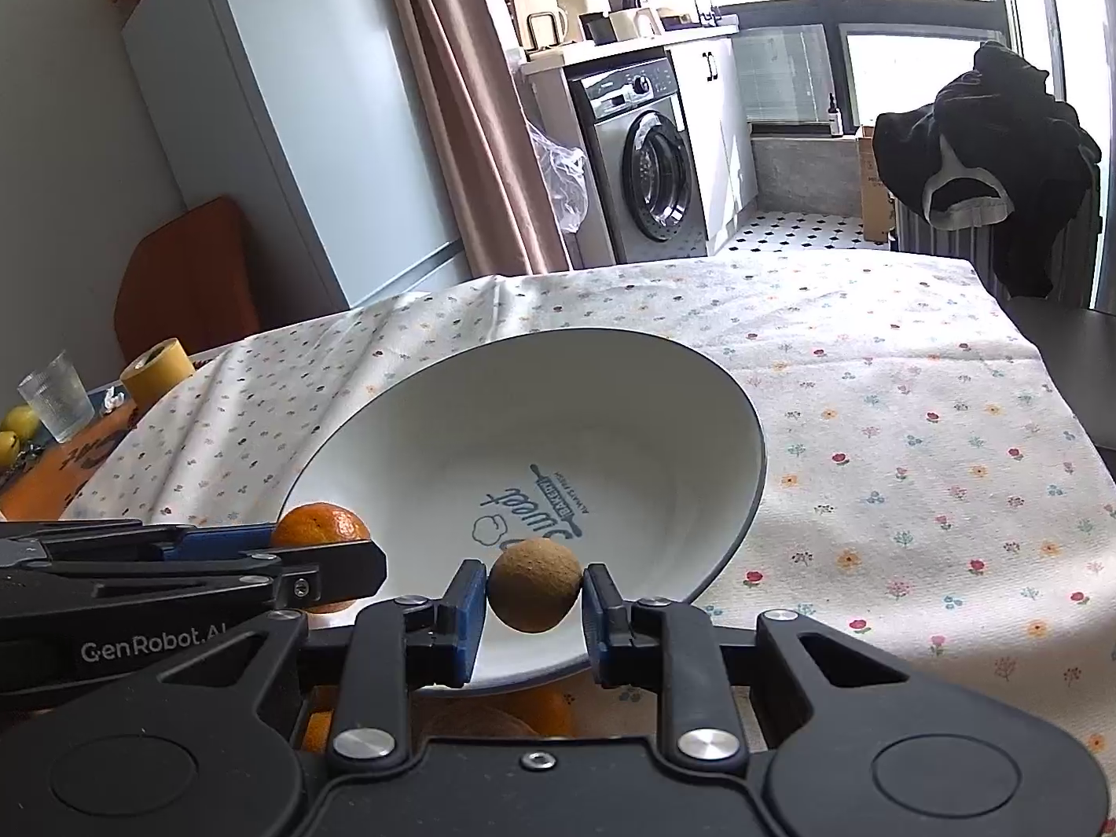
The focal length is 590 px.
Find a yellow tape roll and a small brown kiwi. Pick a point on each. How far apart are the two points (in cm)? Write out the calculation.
Yellow tape roll: pixel (156, 372), depth ~ 51.3 cm
Small brown kiwi: pixel (536, 577), depth ~ 13.8 cm
Difference in the image plane ~ 40.6 cm
Depth difference = 51.3 - 13.8 = 37.5 cm
Distance = sqrt(difference in the image plane**2 + depth difference**2) = sqrt(40.6**2 + 37.5**2) = 55.3 cm
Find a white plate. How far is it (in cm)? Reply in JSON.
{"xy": [619, 446], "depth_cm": 27.0}
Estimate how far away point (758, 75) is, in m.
2.23
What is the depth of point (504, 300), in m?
0.45
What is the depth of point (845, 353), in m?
0.29
